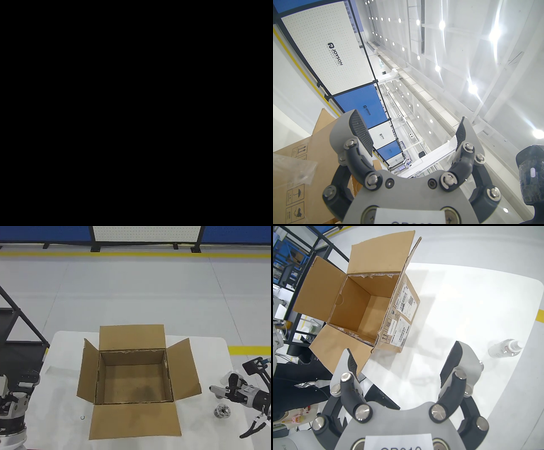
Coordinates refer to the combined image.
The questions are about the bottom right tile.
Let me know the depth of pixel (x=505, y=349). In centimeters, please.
approx. 21 cm
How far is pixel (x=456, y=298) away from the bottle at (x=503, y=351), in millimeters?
approx. 235 mm
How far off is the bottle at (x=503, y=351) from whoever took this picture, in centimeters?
approx. 22 cm
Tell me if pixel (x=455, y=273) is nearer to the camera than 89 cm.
yes
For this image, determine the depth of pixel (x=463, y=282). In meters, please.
approx. 0.37 m
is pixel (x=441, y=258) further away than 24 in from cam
yes
